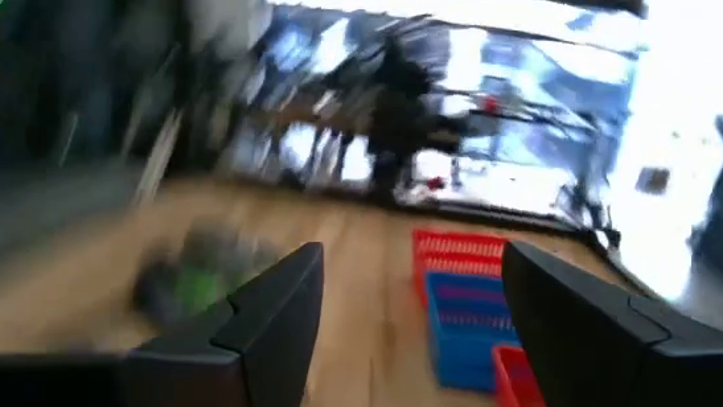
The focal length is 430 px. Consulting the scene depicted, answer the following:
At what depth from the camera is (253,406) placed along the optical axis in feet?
0.212

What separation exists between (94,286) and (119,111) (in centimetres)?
49.6

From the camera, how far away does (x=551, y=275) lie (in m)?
0.090

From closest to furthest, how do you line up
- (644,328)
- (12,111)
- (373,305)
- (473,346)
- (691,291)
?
1. (644,328)
2. (473,346)
3. (373,305)
4. (12,111)
5. (691,291)

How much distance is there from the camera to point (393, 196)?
78.4cm

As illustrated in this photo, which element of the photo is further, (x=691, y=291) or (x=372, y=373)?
(x=691, y=291)

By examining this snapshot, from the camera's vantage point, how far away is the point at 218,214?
0.651 m

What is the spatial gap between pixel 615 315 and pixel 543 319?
0.074 ft

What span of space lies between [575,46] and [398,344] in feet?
8.906

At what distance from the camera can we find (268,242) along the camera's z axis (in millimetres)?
586

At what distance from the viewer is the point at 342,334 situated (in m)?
0.415

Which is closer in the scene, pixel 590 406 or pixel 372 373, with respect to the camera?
pixel 590 406

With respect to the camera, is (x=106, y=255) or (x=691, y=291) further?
(x=691, y=291)

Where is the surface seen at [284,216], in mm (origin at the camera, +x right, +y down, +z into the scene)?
(-120, 19, 683)

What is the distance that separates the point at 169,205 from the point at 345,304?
0.346 metres

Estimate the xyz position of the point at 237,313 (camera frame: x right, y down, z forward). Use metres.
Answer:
(-0.020, 0.018, 0.071)

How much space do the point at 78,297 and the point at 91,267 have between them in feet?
0.194

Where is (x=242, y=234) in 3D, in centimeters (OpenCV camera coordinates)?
(-16.2, 4.2, 59.7)

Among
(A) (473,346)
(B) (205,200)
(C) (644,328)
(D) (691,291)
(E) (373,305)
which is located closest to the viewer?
(C) (644,328)

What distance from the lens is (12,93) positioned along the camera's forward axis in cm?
79.9

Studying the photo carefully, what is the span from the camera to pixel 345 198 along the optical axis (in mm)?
788

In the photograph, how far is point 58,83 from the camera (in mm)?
812

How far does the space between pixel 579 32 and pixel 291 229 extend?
259.2cm
